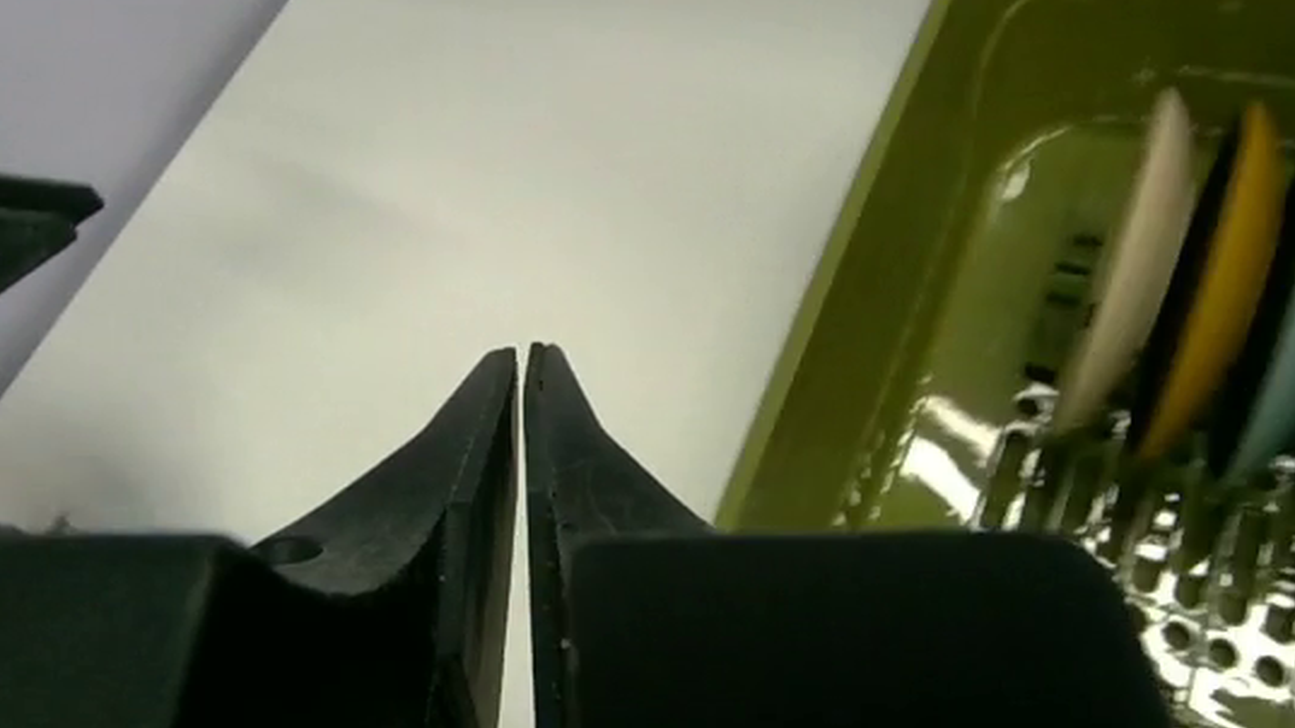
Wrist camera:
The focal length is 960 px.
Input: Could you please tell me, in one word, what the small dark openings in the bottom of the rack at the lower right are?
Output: Holes
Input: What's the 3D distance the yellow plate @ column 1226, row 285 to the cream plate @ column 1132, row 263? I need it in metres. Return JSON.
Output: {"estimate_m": 0.028}
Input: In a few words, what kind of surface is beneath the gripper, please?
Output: A plain white tabletop
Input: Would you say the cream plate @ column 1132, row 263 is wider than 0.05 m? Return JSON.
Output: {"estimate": false}
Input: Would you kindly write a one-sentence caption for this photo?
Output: A black gripper hovers over a work surface beside a green dish rack holding colourful plates.
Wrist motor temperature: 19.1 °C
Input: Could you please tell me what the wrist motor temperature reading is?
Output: The wrist motor temperature reading is 19.1 °C.
